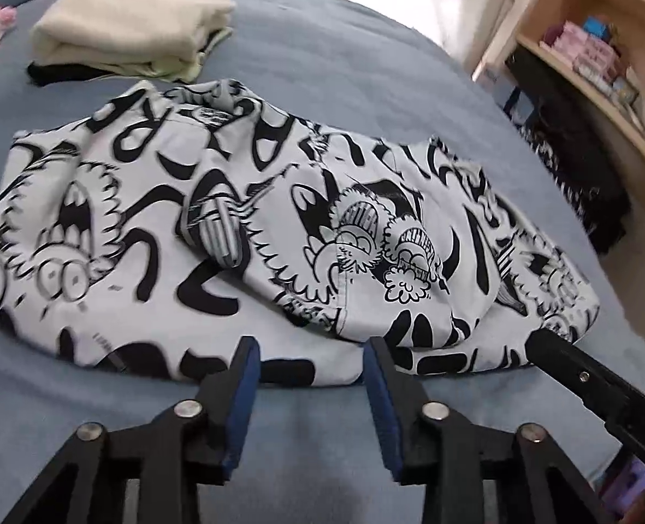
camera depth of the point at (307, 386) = 8.3 inches.
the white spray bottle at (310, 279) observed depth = No white spray bottle visible.
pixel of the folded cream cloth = (134, 23)
